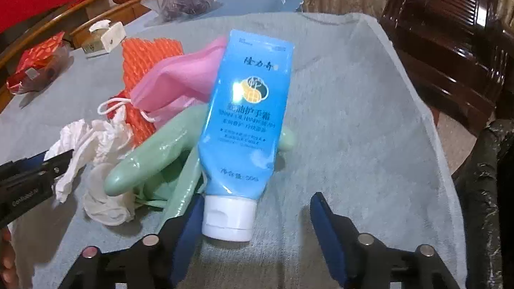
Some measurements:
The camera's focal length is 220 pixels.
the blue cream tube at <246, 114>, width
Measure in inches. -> Approximately 1.7in.
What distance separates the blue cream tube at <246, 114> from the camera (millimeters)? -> The camera is 128mm from the blue cream tube at <246, 114>.
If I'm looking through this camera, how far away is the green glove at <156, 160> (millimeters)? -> About 121mm from the camera.
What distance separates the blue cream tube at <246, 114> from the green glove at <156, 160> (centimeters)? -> I'd say 6.0cm.
